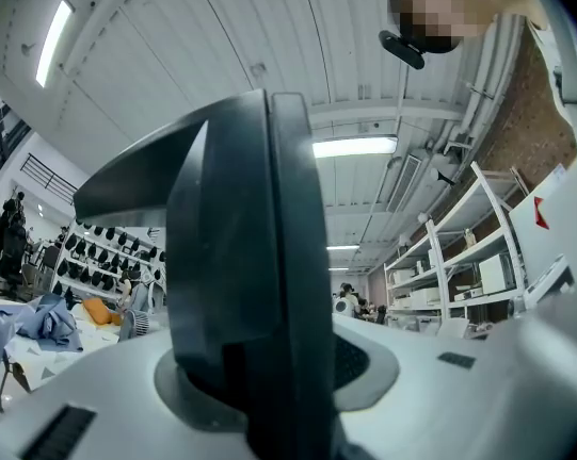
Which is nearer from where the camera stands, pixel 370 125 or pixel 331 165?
pixel 370 125

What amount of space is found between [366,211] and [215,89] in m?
2.92

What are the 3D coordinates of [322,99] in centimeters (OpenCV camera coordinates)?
(36.6, -131.8, 138.0)

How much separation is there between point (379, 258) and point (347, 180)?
11.178 feet

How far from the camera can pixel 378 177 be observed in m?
2.28

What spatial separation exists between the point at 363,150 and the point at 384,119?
1.740ft

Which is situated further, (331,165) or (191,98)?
(331,165)

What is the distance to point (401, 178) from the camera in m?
1.98

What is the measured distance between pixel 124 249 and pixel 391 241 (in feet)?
21.30

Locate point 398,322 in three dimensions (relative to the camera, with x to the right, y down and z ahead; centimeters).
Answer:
(172.6, 139.7, 205.0)

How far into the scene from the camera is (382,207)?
2.80 m

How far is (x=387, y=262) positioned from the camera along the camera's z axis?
4560 millimetres

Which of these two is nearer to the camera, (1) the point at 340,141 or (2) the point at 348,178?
(1) the point at 340,141

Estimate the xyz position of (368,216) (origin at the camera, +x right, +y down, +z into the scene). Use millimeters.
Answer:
(1695, -288, 3273)

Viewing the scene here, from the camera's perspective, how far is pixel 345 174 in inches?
90.58

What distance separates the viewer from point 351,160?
81.33 inches

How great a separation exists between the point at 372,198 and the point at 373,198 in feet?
0.07

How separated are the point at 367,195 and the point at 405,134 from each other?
48.36 inches

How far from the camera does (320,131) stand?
1718 millimetres

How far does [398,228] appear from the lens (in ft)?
12.03

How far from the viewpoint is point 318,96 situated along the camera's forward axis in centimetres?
135.1
